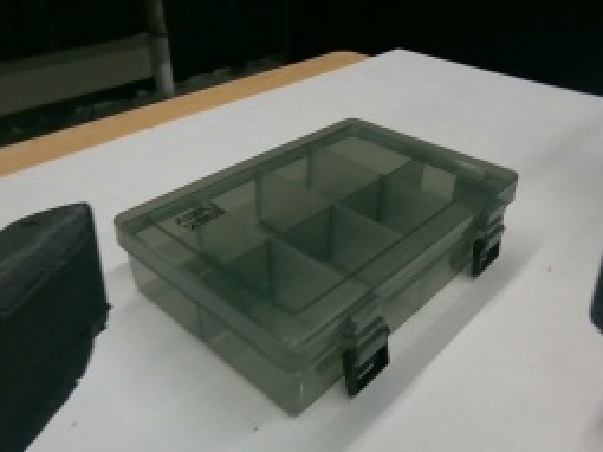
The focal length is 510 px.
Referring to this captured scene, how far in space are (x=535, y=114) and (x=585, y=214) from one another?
0.204 m

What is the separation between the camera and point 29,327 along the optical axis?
0.206 ft

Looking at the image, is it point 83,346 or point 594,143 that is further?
point 594,143

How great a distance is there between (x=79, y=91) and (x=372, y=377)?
169.6 cm

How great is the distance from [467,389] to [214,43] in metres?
2.148

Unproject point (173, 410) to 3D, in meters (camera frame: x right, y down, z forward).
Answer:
(-0.055, 0.080, 0.219)

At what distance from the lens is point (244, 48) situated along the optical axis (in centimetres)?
227.4

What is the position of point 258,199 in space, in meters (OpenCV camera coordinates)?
(-0.026, -0.016, 0.323)

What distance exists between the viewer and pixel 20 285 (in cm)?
6.2

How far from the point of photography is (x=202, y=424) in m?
0.213

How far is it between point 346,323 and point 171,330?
10.1 centimetres

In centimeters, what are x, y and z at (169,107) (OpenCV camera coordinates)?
(-14.6, -13.0, 57.2)

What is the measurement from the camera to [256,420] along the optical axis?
21.5 cm

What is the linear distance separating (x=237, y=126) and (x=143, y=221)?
0.234 meters

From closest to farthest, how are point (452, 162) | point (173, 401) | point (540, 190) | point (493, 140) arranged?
point (173, 401) < point (452, 162) < point (540, 190) < point (493, 140)

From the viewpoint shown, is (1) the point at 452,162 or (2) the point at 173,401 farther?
(1) the point at 452,162

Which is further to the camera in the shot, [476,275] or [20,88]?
[20,88]

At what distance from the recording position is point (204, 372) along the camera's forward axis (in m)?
0.237

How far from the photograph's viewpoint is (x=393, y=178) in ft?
1.023

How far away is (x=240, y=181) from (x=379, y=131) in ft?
0.361

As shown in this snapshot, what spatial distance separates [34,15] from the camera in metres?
1.664

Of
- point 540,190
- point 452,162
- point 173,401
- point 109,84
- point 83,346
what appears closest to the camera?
point 83,346

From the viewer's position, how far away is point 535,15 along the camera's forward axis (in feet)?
2.919
